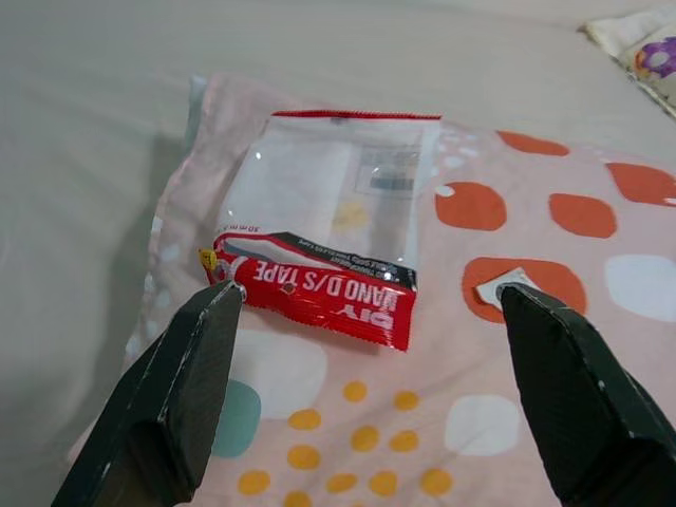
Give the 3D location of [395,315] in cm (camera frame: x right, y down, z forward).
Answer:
(3.0, 3.6, 22.9)

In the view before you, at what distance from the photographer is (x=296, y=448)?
228mm

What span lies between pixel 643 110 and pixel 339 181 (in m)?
0.808

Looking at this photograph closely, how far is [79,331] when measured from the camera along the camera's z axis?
0.363 m

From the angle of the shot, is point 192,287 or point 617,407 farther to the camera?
point 192,287

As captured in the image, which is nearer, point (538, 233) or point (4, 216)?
point (538, 233)

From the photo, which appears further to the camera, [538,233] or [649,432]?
[538,233]

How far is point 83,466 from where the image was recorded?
0.060 m

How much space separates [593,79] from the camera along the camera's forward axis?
2.671 ft

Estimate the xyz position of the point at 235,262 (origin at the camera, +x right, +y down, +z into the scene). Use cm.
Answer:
(-5.8, 0.8, 23.7)

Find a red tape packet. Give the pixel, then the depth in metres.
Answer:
[312, 290], 0.228 metres

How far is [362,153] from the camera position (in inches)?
11.58

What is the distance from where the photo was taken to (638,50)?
86.9 cm

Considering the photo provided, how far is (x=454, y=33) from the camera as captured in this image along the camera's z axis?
78.6 cm

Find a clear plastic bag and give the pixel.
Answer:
[333, 185]

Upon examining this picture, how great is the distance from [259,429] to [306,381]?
35 mm

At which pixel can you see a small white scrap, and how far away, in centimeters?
(490, 290), 26.0 centimeters

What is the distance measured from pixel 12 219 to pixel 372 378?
0.390m

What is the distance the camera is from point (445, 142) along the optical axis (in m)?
0.331

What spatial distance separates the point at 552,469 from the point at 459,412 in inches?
6.43
